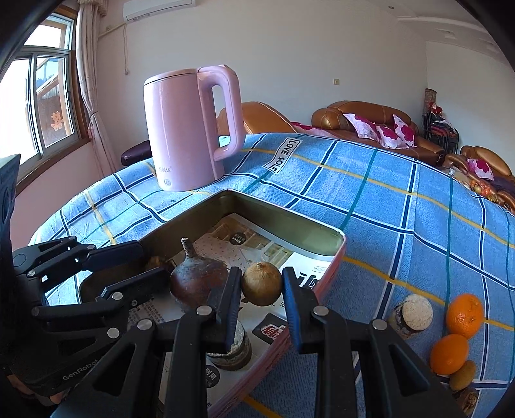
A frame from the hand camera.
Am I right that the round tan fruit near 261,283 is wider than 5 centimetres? no
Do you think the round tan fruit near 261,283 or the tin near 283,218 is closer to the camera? the round tan fruit
